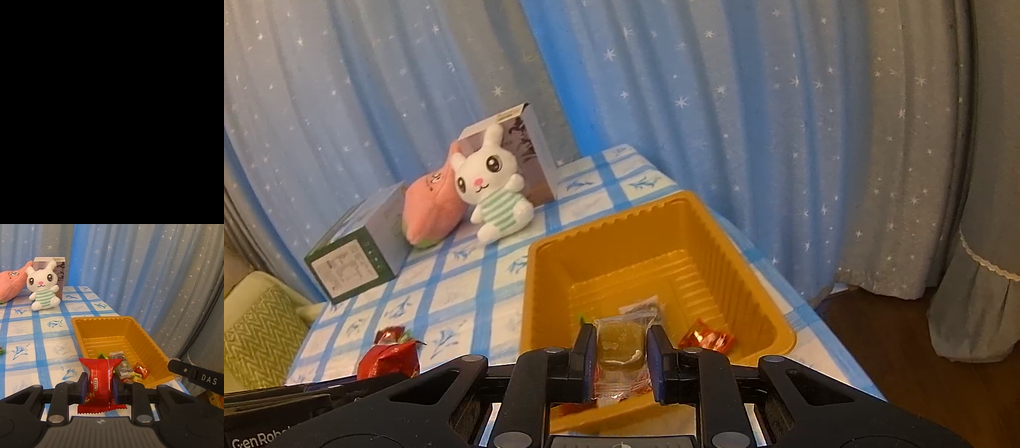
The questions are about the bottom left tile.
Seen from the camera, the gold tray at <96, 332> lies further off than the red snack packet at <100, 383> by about 0.350 metres.
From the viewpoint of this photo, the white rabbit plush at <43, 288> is 0.507 metres away.
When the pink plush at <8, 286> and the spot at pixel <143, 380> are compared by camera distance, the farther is the pink plush at <8, 286>.
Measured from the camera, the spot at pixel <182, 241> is 0.794 metres away.
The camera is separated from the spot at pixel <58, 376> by 0.343 metres.
